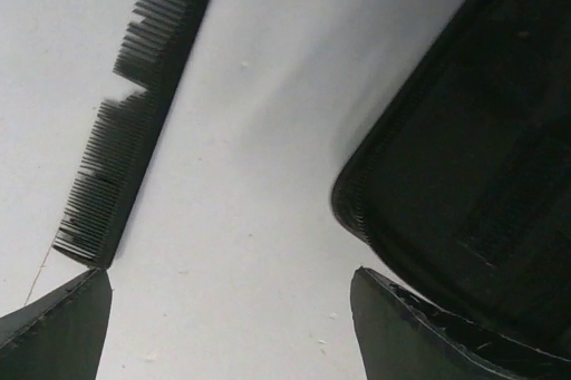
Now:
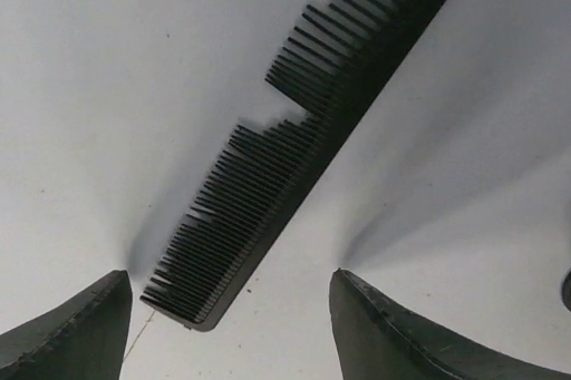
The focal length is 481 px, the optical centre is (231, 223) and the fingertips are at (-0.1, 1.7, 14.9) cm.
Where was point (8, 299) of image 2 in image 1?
out of view
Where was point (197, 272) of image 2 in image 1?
[92, 218]
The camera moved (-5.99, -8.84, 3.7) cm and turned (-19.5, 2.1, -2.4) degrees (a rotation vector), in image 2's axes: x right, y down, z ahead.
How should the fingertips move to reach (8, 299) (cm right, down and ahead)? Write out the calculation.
Same point in image 1: out of view, so can't triangulate
Depth by eye ≈ 15.8 cm
Right of the camera = (x - centre x) * depth / focal length = (8 - 231) * 15.8 / 481 = -7.3 cm
Down from the camera = (y - centre y) * depth / focal length = (299 - 223) * 15.8 / 481 = 2.5 cm
Offset = (right, down, depth) - fingertips = (-7.3, 2.5, 15.8) - (-0.1, 1.7, 14.9) = (-7.2, 0.8, 0.9) cm
Would the fingertips close on that exact spot? no
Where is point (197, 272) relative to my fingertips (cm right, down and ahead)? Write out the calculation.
Same point in image 1: (92, 218)
Lens distortion: small
Corrected for the turn = (92, 218) rotated by (19.5, -2.1, 2.4) degrees = (66, 39)
Parallax in y = 39 - 272 = -233 px
Pixels from centre = 39 - 223 = -184 px
Depth = (focal length * move down - pixels from centre * move ahead) / parallax = (481 * (-8.84) - (-184) * 3.7) / (-233) = (-4252.04 - (-680.8)) / (-233) = -3571.24 / (-233) = 15.3 cm
Right of the camera = (x - centre x) * depth / focal length = (197 - 231) * 15.3 / 481 = -1.1 cm
Down from the camera = (y - centre y) * depth / focal length = (272 - 223) * 15.3 / 481 = 1.6 cm
Offset = (right, down, depth) - fingertips = (-1.1, 1.6, 15.3) - (-0.1, 1.7, 14.9) = (-1.0, -0.1, 0.4) cm
Would the fingertips close on that exact spot? yes
